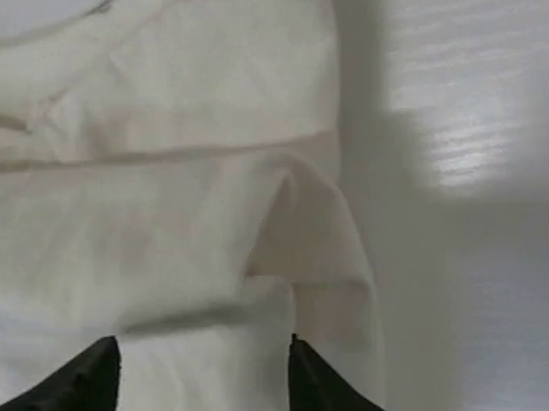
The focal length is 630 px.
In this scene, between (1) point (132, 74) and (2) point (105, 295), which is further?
(1) point (132, 74)

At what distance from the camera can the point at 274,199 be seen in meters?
0.161

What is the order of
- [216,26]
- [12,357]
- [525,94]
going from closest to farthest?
[525,94]
[216,26]
[12,357]

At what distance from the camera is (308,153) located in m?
0.173

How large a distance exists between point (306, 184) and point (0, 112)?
0.142 m

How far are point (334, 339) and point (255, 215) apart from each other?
0.126 ft

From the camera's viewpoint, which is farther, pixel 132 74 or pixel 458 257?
pixel 132 74

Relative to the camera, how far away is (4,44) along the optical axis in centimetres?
24.9

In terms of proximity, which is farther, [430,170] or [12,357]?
[12,357]

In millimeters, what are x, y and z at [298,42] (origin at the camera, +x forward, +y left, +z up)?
(172, -6, 42)

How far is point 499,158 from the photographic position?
0.535ft

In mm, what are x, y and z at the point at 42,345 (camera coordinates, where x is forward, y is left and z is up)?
(199, 76, -46)

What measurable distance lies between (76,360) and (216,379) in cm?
5.1

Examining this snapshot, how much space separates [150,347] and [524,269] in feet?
0.333

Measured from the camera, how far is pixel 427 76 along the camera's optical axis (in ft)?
0.554

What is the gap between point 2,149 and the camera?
236 millimetres

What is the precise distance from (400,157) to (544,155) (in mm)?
36

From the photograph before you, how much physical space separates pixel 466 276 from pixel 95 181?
10.9cm

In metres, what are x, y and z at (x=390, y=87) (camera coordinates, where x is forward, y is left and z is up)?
(0.175, -0.030, 0.031)

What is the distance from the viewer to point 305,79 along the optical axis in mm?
171

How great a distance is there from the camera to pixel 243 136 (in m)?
0.180

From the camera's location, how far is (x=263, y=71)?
0.576ft

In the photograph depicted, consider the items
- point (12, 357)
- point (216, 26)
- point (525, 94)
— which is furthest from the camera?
point (12, 357)
